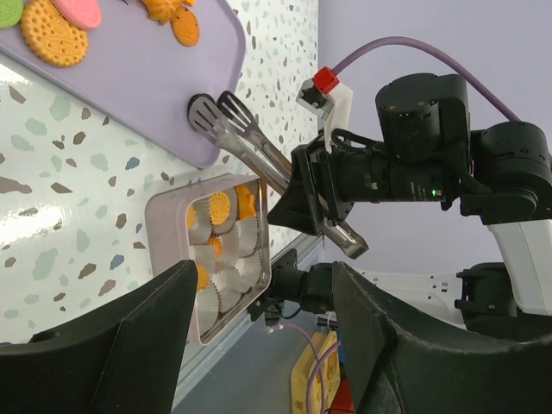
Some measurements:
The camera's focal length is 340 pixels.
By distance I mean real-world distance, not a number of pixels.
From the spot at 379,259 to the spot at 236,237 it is 52.5 cm.
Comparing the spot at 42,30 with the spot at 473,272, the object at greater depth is the spot at 473,272.
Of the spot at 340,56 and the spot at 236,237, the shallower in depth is the spot at 236,237.
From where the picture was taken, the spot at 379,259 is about 88.6 cm away.
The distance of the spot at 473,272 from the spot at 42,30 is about 54.9 cm.
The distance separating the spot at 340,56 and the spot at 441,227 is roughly 47.0 cm.
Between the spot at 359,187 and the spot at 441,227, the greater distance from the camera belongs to the spot at 441,227.
